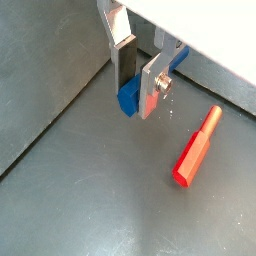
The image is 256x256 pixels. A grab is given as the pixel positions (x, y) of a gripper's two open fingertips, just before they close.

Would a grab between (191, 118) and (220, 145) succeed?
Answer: Yes

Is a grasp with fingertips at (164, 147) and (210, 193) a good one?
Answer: Yes

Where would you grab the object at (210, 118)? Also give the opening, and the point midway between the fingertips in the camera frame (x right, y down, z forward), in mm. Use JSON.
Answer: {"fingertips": [[183, 132], [214, 157]], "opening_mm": 45, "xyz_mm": [99, 16, 210]}

